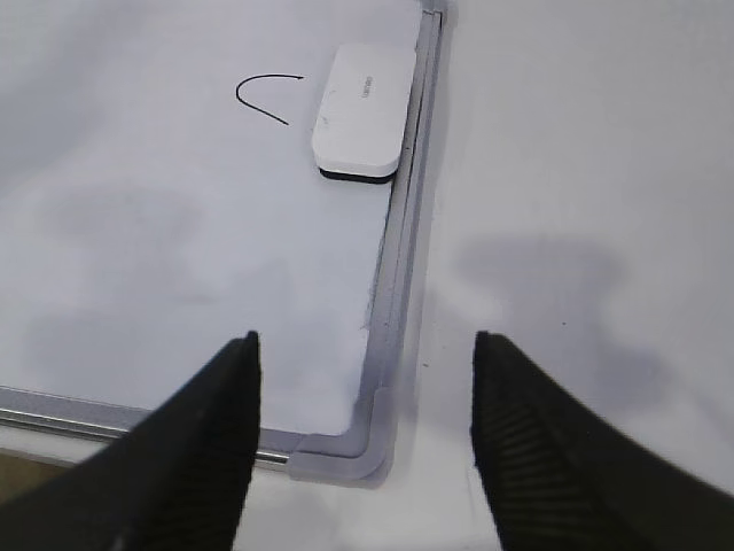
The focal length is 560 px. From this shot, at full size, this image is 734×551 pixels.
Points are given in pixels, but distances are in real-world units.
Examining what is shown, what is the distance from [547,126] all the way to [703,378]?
21.2 cm

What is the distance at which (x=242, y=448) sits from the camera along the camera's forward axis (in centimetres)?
10.3

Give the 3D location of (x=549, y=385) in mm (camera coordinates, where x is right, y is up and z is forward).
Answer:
(31, -22, 96)

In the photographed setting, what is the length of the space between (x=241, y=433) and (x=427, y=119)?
373 mm

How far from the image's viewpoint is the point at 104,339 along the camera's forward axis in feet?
1.067

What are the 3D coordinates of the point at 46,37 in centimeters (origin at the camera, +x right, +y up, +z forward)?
(-28.1, 18.9, 49.2)

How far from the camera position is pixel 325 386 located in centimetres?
30.7

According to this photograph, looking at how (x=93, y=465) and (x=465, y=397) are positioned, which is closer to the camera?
(x=93, y=465)

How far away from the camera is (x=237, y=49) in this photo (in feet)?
1.576

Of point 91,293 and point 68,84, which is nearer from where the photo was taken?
point 91,293

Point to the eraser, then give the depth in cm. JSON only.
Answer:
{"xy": [361, 111], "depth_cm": 39.3}

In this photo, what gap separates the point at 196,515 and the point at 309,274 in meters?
0.275

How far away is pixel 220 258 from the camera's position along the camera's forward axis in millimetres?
357

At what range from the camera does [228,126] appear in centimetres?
42.7

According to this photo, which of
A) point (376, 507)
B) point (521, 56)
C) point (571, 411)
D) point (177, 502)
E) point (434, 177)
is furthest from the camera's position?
point (521, 56)

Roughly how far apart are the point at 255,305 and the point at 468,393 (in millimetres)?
134

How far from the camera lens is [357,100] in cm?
39.8

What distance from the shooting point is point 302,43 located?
48.7 centimetres
